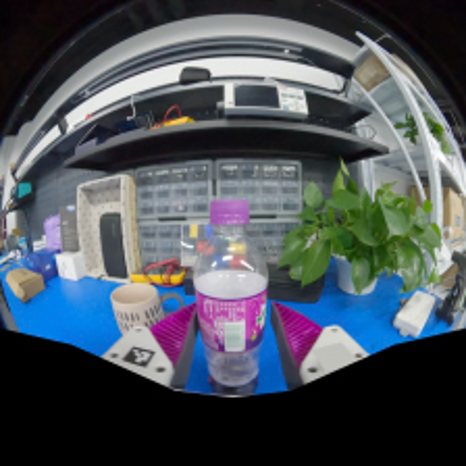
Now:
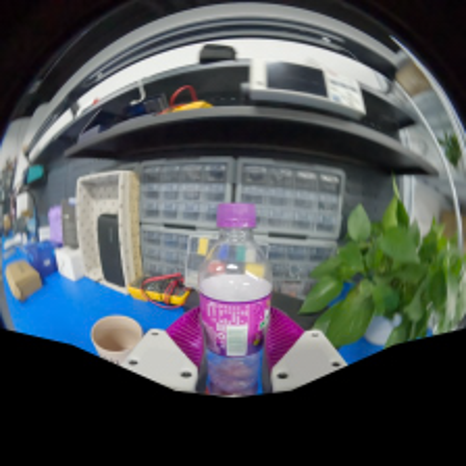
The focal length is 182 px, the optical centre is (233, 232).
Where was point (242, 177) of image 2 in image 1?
[220, 174]
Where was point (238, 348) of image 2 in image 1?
moved
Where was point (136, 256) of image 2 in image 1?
[135, 249]
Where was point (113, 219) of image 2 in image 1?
[115, 216]
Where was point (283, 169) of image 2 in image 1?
[252, 165]
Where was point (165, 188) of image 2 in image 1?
[158, 188]
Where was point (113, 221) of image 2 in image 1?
[115, 218]
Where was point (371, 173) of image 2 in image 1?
[329, 163]
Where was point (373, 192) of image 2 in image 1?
[332, 178]
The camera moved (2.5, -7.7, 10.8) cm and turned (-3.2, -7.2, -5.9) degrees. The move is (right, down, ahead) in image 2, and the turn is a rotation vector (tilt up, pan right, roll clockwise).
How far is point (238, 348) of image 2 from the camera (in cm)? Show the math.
Same point in image 1: it moved, so can't triangulate
Estimated depth ≈ 10.9 cm
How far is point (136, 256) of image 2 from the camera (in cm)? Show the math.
Same point in image 1: (135, 249)
Lens distortion: too large to triangulate
Estimated depth ≈ 47.8 cm
